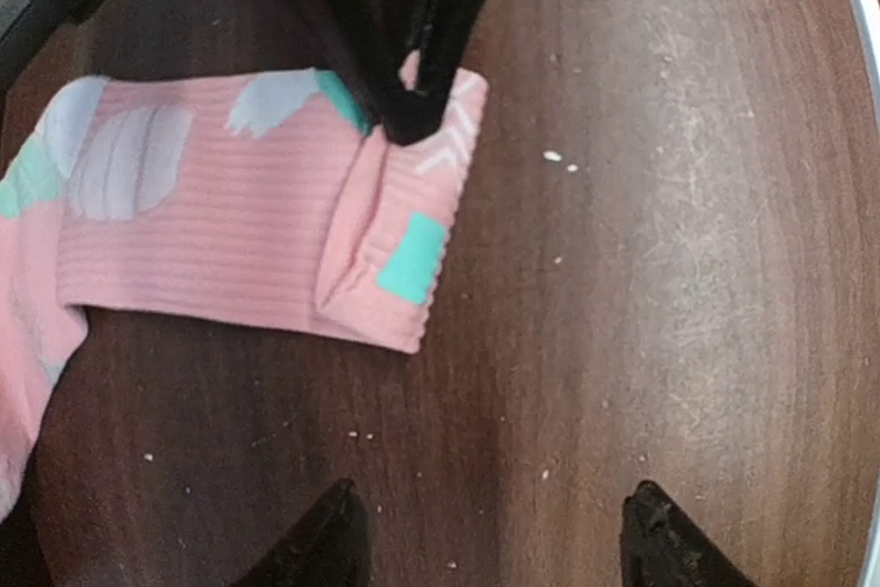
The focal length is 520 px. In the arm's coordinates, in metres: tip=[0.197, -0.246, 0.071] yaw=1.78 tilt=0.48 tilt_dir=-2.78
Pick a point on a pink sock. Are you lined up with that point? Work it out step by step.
Pink sock: at (246, 202)
Going straight down, the gripper lands at: (511, 419)
Offset right in the image ≈ -0.083 m
Offset up in the image ≈ 0.068 m
Image right, in the arm's axes = (cos(yaw), sin(yaw)) = (cos(1.78), sin(1.78)) = (-0.208, 0.978)
Image up, in the arm's axes = (-sin(yaw), cos(yaw)) = (-0.978, -0.208)
Move = offset right × image right + offset up × image up = -0.083 × (-0.208, 0.978) + 0.068 × (-0.978, -0.208) = (-0.049, -0.095) m
Target = tip + move = (0.197, -0.246) + (-0.049, -0.095) = (0.148, -0.341) m
Distance to move = √((-0.049)² + (-0.095)²) = 0.107 m
Lined up (within 0.02 m)? 0.107 ≥ 0.02, so no
